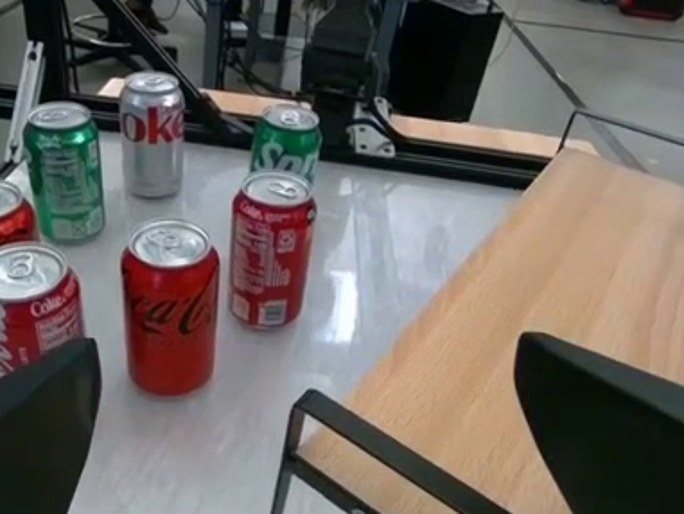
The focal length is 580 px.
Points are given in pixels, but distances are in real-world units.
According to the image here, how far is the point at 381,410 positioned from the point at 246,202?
223 mm

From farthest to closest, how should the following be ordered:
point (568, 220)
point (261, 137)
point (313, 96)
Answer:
point (313, 96) → point (261, 137) → point (568, 220)

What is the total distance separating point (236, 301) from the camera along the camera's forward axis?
0.475 m

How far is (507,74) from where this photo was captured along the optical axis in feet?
12.490

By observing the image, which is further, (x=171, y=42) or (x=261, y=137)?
(x=171, y=42)

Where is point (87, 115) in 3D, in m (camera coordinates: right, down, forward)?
(-0.223, -0.124, 0.485)

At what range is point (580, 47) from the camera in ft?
14.888

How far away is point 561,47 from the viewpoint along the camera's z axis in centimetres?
446.9

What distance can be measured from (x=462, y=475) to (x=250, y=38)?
9.945ft

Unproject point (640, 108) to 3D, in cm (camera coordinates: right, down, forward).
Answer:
(168.1, -84.6, 361.9)

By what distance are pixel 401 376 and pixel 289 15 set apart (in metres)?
3.332

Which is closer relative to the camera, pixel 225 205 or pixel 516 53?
pixel 225 205

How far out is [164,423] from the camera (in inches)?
15.52

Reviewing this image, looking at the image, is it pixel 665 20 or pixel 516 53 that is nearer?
pixel 516 53

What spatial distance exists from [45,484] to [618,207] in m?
0.435

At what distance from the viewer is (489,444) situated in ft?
0.813

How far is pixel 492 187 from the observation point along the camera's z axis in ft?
2.542

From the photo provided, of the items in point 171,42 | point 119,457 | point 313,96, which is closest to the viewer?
point 119,457

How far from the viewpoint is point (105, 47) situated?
2930mm

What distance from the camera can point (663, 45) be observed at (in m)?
4.863

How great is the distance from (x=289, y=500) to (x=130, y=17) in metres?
0.576

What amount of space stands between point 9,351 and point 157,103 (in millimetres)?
324

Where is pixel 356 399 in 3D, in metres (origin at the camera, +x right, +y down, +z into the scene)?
(0.005, 0.063, 0.257)
